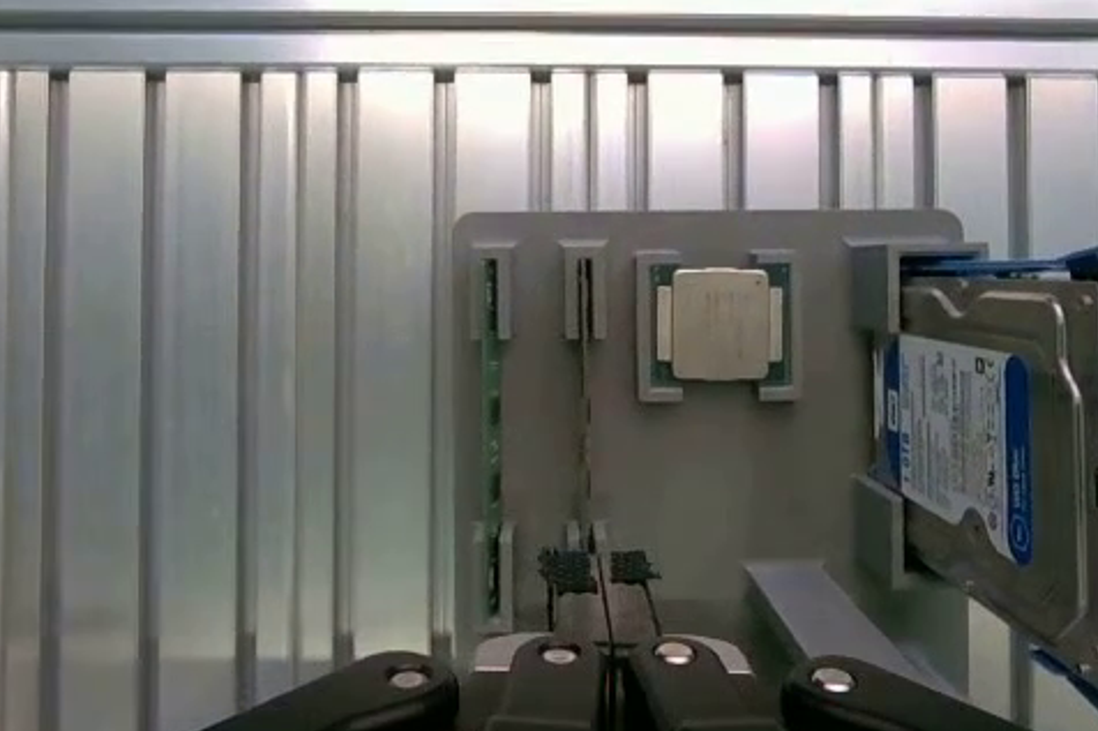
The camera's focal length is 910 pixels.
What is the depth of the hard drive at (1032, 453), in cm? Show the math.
Physical size ≈ 10.0 cm
Endpoints: (1029, 280), (1037, 644)
Apparent size = sqrt((1037 - 1029)^2 + (644 - 280)^2) = 364 px
Distance = focal length * physical size / apparent size = 910 * 10.0 / 364 = 25.0 cm
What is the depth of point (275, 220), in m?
0.372
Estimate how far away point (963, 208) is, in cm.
37.6
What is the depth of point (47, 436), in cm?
36.7
